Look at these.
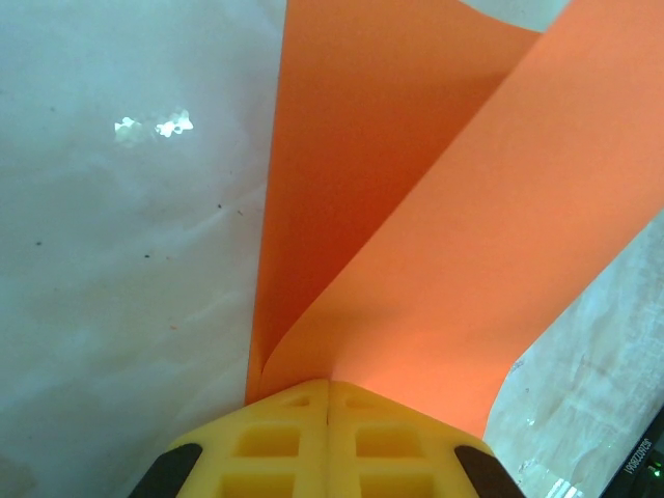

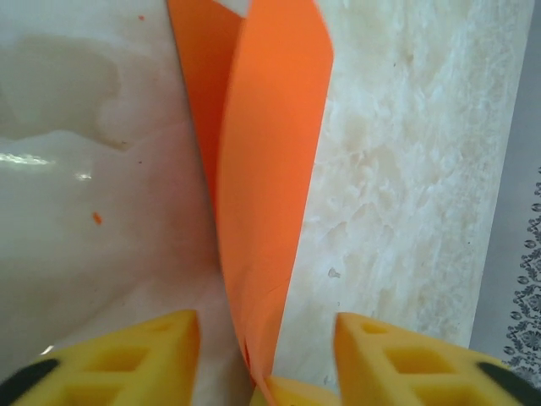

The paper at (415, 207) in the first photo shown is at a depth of 0.095 metres.
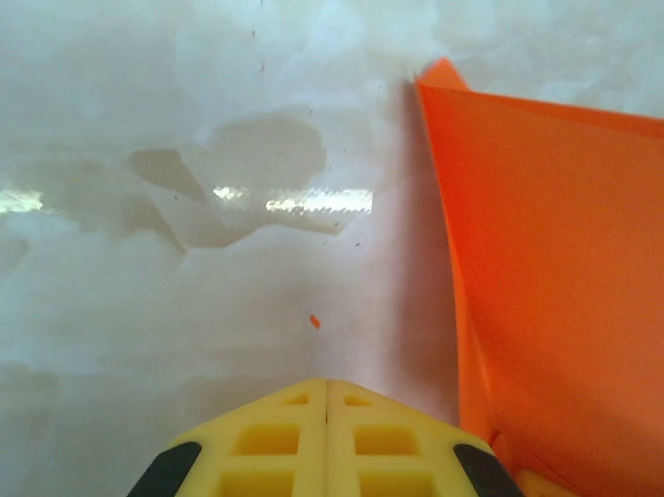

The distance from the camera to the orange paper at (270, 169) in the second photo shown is 0.135 metres.
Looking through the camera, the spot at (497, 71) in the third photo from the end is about 0.096 metres away.
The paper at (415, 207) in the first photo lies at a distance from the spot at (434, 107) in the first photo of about 0.022 metres.
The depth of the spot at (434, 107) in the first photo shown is 0.088 metres.
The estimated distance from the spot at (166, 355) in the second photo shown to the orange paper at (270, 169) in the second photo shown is 0.084 metres.
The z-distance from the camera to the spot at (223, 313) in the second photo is 0.138 metres.
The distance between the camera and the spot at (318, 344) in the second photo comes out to 0.195 metres.
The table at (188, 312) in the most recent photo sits 0.085 metres from the camera.
